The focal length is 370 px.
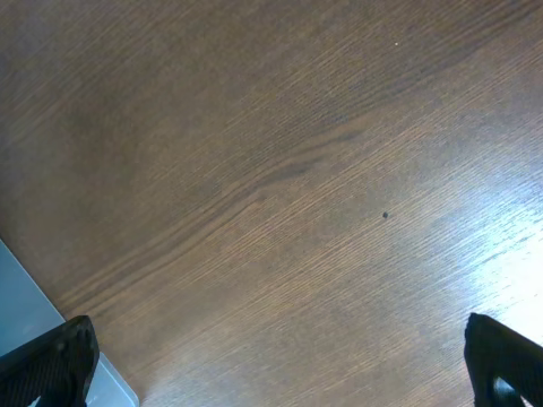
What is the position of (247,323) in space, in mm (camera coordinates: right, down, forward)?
(-23, 112, 343)

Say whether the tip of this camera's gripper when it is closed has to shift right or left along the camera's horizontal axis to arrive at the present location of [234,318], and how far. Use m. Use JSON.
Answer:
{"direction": "left", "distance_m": 0.034}

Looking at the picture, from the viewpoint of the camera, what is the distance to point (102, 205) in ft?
1.13

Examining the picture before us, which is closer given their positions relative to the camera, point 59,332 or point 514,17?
point 59,332

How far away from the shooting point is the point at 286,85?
31.3 cm

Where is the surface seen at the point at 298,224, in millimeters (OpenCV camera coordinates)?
(24, 18, 326)

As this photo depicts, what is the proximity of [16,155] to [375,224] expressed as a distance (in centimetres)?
34.1

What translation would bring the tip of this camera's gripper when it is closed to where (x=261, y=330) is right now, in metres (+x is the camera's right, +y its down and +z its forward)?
(-0.009, 0.084, 0.247)

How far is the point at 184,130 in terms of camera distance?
327 millimetres

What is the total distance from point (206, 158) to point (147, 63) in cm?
9.9

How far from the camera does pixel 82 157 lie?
34.1 cm

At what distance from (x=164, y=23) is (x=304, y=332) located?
0.997ft

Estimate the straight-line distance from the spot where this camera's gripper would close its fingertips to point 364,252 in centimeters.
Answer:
24.3

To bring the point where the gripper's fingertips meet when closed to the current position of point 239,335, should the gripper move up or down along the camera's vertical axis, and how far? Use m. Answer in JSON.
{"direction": "down", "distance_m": 0.089}

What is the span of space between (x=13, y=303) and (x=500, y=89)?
0.49 meters

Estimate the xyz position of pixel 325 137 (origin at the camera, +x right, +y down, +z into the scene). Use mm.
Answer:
(46, -57, 314)

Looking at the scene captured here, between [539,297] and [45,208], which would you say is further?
[45,208]

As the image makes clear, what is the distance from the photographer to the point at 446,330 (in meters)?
0.32

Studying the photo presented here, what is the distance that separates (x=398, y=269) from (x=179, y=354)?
22.2 cm

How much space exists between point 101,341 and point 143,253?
103 mm

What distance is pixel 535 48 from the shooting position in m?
0.29

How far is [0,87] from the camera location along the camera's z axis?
342mm

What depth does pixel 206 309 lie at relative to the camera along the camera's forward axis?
1.134 feet

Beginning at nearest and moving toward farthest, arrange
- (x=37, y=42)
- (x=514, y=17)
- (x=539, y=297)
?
(x=514, y=17), (x=539, y=297), (x=37, y=42)

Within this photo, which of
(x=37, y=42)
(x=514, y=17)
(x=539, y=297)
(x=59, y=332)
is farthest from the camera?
(x=37, y=42)

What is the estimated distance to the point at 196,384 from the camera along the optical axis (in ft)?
1.17

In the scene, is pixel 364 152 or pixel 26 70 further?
pixel 26 70
